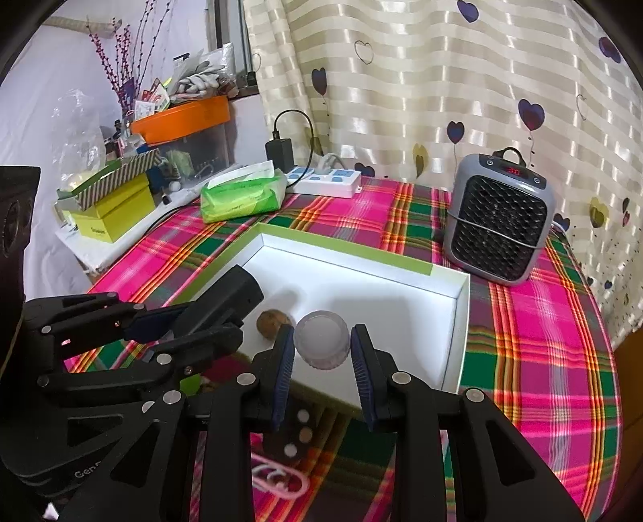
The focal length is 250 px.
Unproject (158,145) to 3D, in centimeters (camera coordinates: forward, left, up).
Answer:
(46.5, 40.3, 30.9)

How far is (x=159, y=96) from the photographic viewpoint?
0.384 meters

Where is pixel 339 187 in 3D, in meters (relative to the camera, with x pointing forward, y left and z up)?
(0.402, -0.033, 0.138)

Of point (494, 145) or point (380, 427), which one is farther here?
point (494, 145)

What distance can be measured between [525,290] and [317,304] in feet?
0.826

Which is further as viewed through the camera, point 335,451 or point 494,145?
point 494,145

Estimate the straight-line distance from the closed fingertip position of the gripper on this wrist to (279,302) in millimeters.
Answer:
119

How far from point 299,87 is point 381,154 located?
0.220m

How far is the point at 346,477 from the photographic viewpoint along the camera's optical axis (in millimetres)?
120

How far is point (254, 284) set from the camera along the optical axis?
137 mm

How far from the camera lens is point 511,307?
209 mm

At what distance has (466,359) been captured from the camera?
0.176m

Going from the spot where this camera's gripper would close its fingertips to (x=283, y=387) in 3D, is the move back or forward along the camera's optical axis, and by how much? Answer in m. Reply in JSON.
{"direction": "back", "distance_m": 0.046}

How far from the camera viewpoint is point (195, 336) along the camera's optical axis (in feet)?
0.344

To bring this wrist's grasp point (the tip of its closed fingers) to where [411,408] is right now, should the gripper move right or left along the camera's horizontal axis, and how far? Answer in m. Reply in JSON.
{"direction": "right", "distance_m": 0.026}

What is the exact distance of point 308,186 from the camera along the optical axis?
1.378 ft

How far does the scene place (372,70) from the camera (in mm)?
346

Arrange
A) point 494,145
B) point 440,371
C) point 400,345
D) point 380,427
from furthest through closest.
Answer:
point 494,145 > point 400,345 > point 440,371 > point 380,427

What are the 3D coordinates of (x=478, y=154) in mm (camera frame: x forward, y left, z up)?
(194, -162, 117)

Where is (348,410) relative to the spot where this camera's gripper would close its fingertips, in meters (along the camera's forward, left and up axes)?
(0.010, -0.017, -0.054)

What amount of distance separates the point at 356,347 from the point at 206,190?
14.76 inches

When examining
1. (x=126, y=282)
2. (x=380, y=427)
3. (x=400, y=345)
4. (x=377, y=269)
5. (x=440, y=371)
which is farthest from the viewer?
(x=126, y=282)

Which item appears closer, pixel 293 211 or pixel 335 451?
pixel 335 451

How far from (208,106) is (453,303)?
0.626 metres

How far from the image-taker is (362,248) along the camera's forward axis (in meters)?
0.242

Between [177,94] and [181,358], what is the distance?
1.921 feet

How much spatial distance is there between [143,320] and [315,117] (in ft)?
1.675
